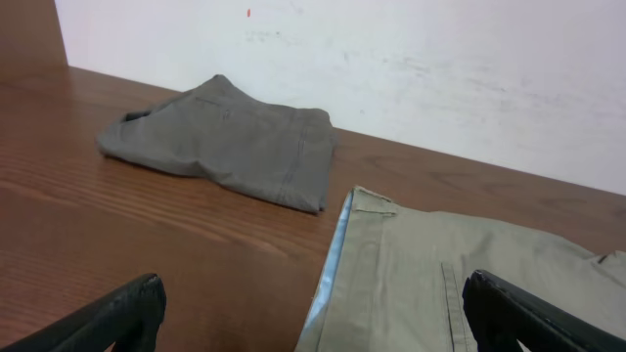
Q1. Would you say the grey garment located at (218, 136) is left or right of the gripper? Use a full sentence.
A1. To grasp the grey garment located at (218, 136), the jaws have to slide left.

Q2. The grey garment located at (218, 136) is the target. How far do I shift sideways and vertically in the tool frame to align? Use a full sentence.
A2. To line the gripper up with the grey garment located at (218, 136) in its own frame, it should move 4.9 inches to the left and 2.5 inches down.

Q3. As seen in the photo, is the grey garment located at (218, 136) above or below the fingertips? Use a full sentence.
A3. In the photo, the grey garment located at (218, 136) is above the fingertips.

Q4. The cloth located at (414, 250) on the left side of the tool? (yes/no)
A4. No.

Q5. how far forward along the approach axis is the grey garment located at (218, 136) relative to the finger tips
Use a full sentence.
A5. The approach depth from the fingertips to the grey garment located at (218, 136) is about 12.7 inches.

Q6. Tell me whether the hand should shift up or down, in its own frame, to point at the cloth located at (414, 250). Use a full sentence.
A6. In the gripper's frame, the vertical direction toward the cloth located at (414, 250) is down.

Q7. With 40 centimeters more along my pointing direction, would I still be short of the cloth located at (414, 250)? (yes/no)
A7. No.

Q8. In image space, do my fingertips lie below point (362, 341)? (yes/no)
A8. No.

